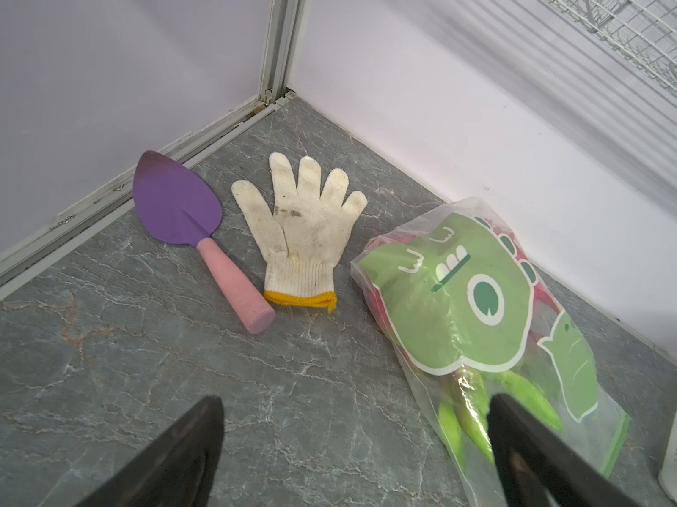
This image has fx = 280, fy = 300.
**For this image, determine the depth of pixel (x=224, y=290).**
That's 26 cm.

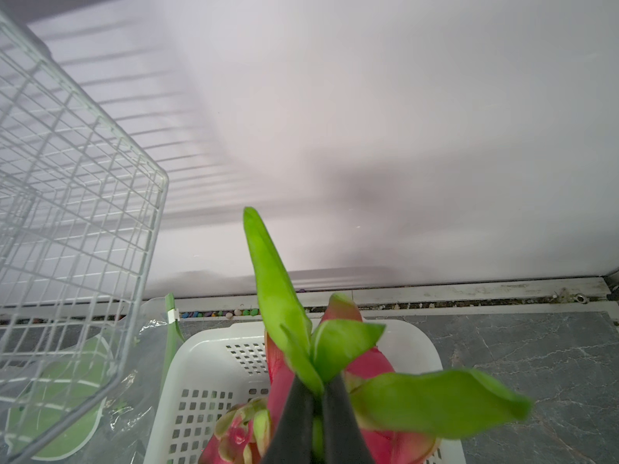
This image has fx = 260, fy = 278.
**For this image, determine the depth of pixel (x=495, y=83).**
That's 14 cm.

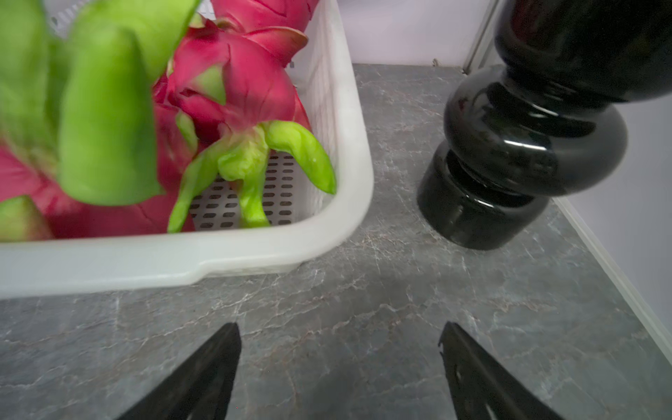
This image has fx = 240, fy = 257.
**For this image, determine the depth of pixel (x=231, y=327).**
That's 9 cm.

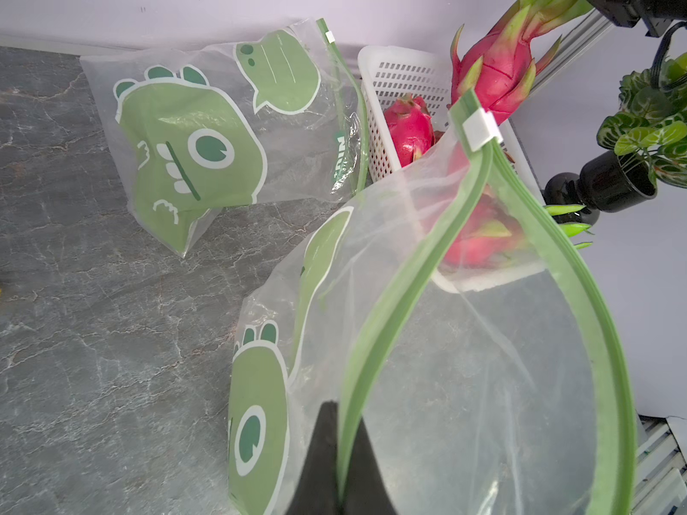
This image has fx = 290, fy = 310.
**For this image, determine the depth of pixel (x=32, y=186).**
That's 30 cm.

